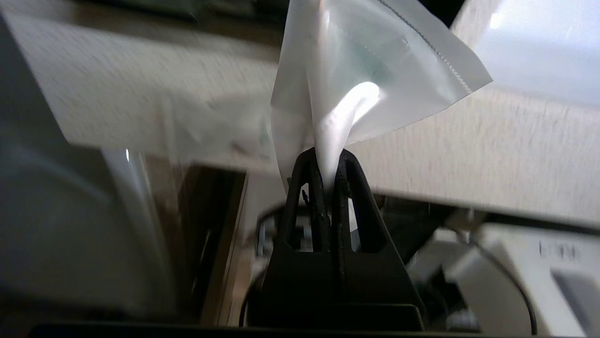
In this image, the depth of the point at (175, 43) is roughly 0.210 m.
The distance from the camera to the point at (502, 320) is 0.396 m.
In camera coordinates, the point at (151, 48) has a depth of 0.212 m.
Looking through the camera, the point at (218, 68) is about 0.222 m away.
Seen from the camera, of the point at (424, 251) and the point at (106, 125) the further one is the point at (424, 251).
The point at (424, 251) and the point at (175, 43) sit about 0.400 m from each other.
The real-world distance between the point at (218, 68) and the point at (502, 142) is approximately 0.252 m.
